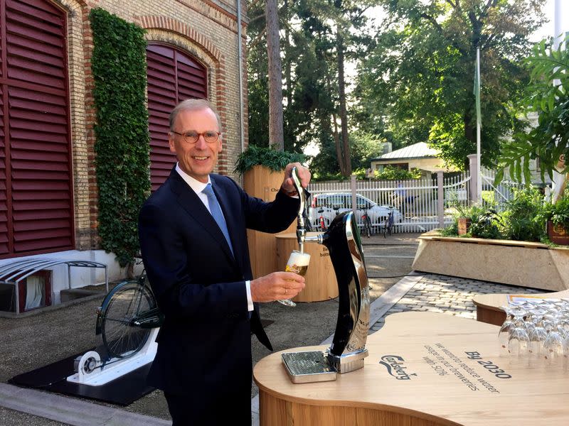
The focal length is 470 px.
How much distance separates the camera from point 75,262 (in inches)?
266

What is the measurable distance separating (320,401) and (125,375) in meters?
3.01

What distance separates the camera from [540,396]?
1.67 meters

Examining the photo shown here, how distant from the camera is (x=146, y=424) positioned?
3.27 m

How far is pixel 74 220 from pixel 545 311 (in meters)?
7.88

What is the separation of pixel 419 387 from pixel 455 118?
2735 cm

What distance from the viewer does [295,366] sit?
1.90 metres

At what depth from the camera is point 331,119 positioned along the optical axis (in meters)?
32.3

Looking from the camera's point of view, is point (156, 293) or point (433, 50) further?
point (433, 50)

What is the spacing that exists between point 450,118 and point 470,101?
321cm

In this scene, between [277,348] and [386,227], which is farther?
[386,227]

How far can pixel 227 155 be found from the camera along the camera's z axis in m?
12.6

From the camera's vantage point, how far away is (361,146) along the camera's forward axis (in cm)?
3791

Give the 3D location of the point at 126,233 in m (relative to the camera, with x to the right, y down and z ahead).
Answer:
(-2.95, 0.38, 8.82)

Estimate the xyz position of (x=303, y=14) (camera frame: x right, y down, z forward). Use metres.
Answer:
(1.04, -10.92, 26.03)

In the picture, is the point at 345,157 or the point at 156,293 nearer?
the point at 156,293

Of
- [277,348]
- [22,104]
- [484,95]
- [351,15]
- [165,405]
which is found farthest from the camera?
[351,15]

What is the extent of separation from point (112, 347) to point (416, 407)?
338 centimetres

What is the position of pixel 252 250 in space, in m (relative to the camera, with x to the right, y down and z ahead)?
(-0.50, 0.58, 7.38)

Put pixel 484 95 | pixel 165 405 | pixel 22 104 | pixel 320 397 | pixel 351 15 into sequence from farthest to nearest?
pixel 351 15, pixel 484 95, pixel 22 104, pixel 165 405, pixel 320 397

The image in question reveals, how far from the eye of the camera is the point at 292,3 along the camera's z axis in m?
24.5

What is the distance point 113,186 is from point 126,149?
2.37 feet

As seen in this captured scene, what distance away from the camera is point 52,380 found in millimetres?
4035
